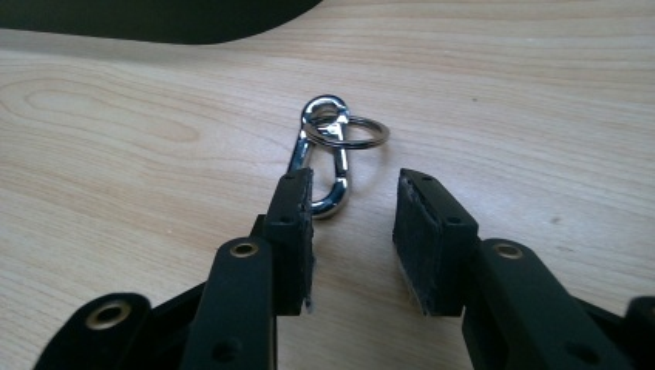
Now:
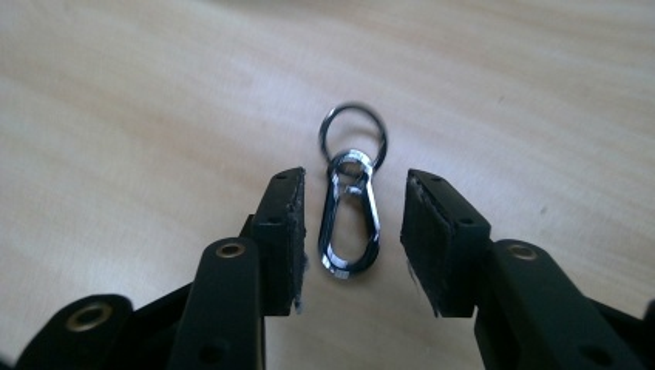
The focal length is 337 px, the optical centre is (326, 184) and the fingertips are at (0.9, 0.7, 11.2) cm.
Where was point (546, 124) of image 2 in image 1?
[533, 118]
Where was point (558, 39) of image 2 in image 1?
[527, 27]
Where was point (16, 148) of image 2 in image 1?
out of view
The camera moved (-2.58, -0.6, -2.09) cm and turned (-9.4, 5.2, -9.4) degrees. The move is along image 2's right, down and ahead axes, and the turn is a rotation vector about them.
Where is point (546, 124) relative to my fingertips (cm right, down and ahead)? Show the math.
In image 1: (533, 118)
Lens distortion: small
Without the rotation = (533, 118) rotated by (9.4, -5.2, 9.4) degrees = (512, 96)
Shift in x = 512 - 546 = -34 px
Pixels from centre = 512 - 326 = 186 px
Depth = (focal length * move right - pixels from centre * move ahead) / shift = (337 * (-2.58) - 186 * (-2.09)) / (-34) = (-869.46 - (-388.74)) / (-34) = -480.72 / (-34) = 14.1 cm
Right of the camera = (x - centre x) * depth / focal length = (546 - 326) * 14.1 / 337 = 9.2 cm
Down from the camera = (y - centre y) * depth / focal length = (124 - 184) * 14.1 / 337 = -2.5 cm
Offset = (right, down, depth) - fingertips = (9.2, -2.5, 14.1) - (0.9, 0.7, 11.2) = (8.3, -3.2, 2.9) cm
If I closed now, would that point be between the fingertips? no
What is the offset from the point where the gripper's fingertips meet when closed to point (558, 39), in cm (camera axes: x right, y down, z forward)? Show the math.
In image 1: (527, 27)
Lens distortion: small
Without the rotation = (527, 27) rotated by (9.4, -5.2, 9.4) degrees = (530, 0)
Shift in y = 0 - 39 = -39 px
Pixels from centre = 0 - 184 = -184 px
Depth = (focal length * move down - pixels from centre * move ahead) / shift = (337 * (-0.6) - (-184) * (-2.09)) / (-39) = (-202.2 - 384.56) / (-39) = -586.76 / (-39) = 15.0 cm
Right of the camera = (x - centre x) * depth / focal length = (558 - 326) * 15.0 / 337 = 10.3 cm
Down from the camera = (y - centre y) * depth / focal length = (39 - 184) * 15.0 / 337 = -6.5 cm
Offset = (right, down, depth) - fingertips = (10.3, -6.5, 15.0) - (0.9, 0.7, 11.2) = (9.4, -7.2, 3.8) cm
If I closed now, would that point be between the fingertips? no
